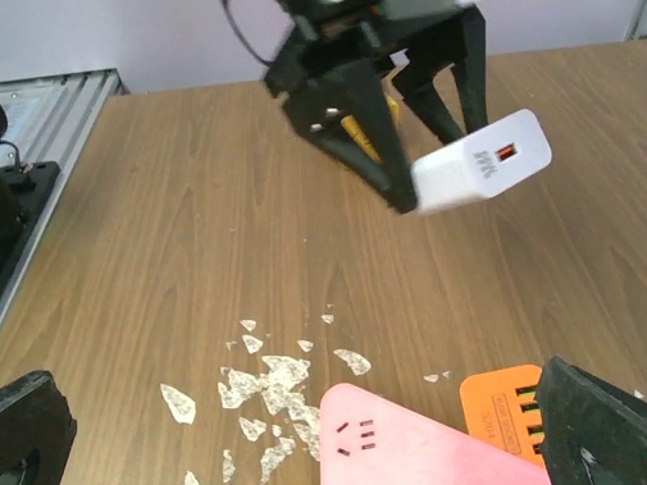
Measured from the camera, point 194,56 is 66 cm away.
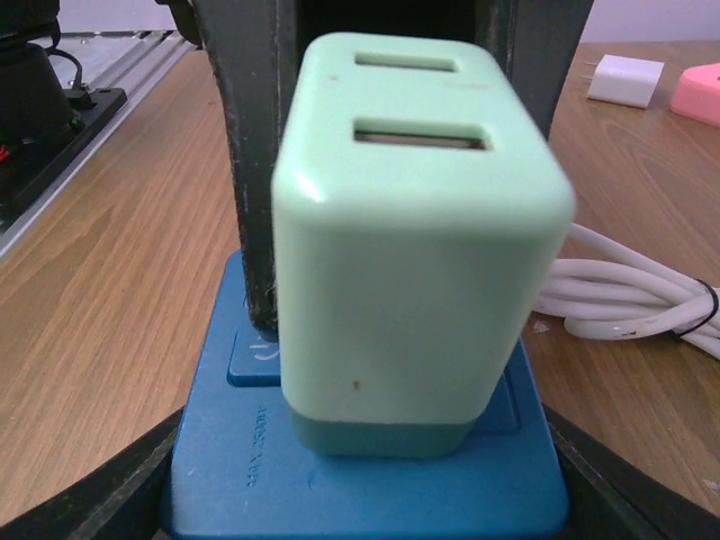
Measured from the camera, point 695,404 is 17 cm away.
